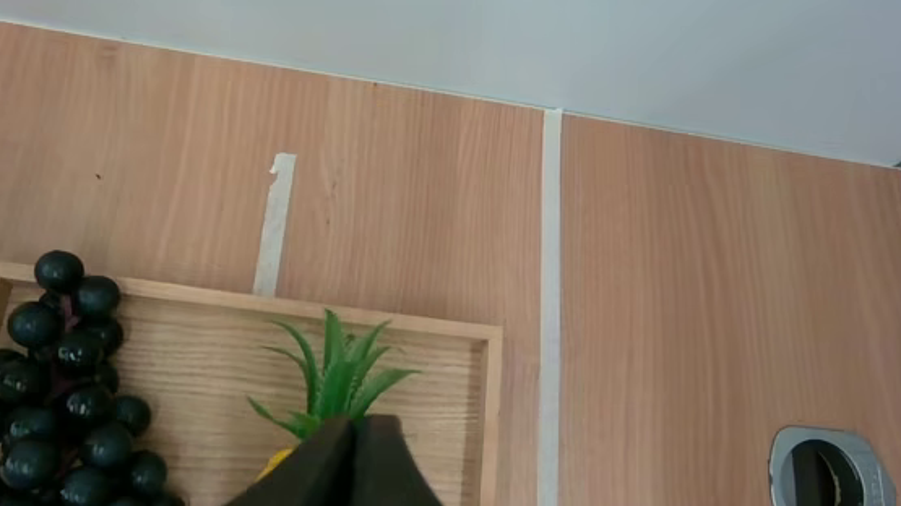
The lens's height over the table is three hundred forty-nine millimetres.
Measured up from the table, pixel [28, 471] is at sixty-seven millimetres.
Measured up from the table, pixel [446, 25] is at sixty-three millimetres.
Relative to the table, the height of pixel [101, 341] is thirty-two millimetres.
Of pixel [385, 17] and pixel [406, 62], pixel [406, 62] is lower.
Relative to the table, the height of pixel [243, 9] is forty-seven millimetres.
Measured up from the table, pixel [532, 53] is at fifty-two millimetres.
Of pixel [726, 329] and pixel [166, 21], pixel [166, 21] is higher.
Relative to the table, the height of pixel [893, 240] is zero millimetres.
